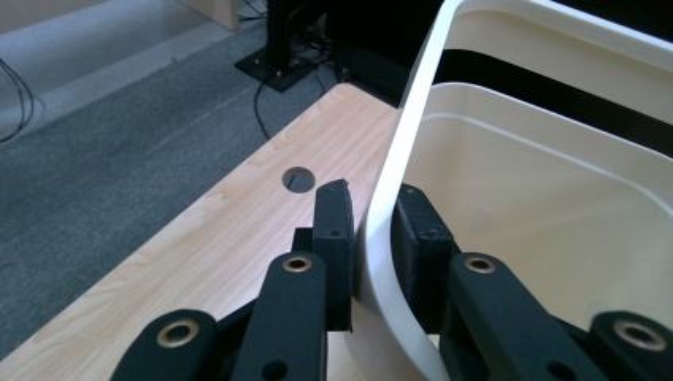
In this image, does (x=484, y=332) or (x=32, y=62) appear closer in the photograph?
(x=484, y=332)

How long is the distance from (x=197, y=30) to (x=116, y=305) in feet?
6.049

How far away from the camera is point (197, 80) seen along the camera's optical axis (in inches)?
63.30

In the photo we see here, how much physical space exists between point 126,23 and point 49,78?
0.522 metres

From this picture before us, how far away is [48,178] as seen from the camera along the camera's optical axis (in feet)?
3.947

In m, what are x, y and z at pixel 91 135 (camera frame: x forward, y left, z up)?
(1.336, 0.958, 0.215)

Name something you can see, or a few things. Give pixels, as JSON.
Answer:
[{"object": "inner bucket", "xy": [538, 197]}]

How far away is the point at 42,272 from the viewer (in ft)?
3.331

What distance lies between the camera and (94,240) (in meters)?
1.094

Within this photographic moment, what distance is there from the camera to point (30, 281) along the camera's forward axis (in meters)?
0.995

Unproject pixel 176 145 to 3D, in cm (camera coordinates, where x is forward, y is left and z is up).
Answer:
(136.4, 63.4, 18.1)

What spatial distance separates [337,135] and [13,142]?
4.544 feet

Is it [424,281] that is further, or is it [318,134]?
[318,134]

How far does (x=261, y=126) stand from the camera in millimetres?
1491

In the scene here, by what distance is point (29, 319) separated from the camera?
939 millimetres

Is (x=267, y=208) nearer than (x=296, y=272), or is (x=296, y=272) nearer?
(x=296, y=272)

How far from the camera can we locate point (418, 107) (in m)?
0.112

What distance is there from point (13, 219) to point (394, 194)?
1.459m
